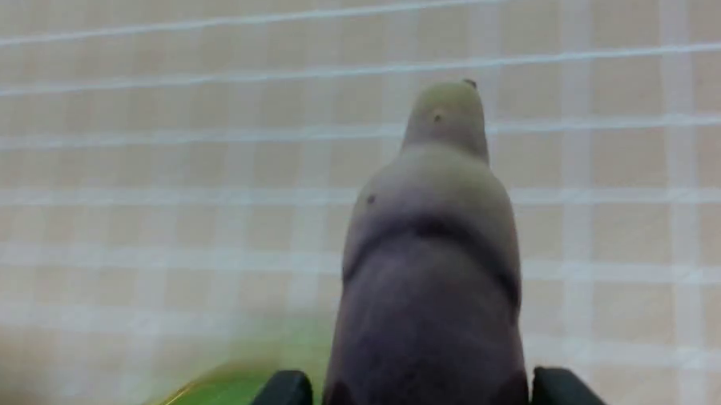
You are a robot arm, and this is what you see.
What's the depth of the spot at pixel (38, 304) in this frame, in inches? Round it.
Answer:
around 15 in
How far is the spot at pixel (245, 72) from where the picture was taken, in inches? Round it.
Answer:
around 15 in
What is the distance between the camera and the spot at pixel (211, 39), in inches? Round it.
Answer:
around 16 in
Quick one: depth of the spot at pixel (183, 324), in inches? Round it.
Answer:
around 14 in
Can you see whether the spot at pixel (653, 366) or the spot at pixel (235, 55) is farther from the camera?
Answer:
the spot at pixel (235, 55)
